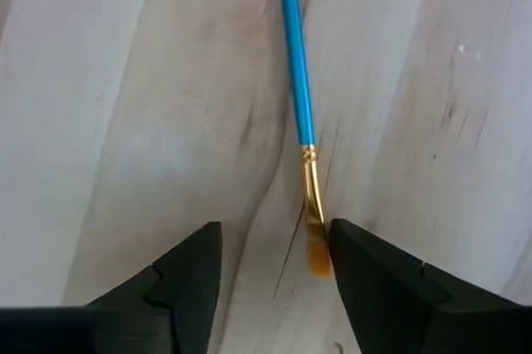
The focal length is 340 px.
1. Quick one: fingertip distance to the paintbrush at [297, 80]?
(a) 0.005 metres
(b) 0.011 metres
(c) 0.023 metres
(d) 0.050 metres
(d)
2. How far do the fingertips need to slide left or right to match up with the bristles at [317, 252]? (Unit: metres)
right 0.010 metres
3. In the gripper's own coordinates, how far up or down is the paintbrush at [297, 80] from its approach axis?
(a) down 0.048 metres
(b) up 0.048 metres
(b)
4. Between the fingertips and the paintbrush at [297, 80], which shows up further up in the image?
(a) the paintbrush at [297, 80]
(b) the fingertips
(a)
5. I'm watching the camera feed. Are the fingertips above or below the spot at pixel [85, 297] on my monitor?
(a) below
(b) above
(b)
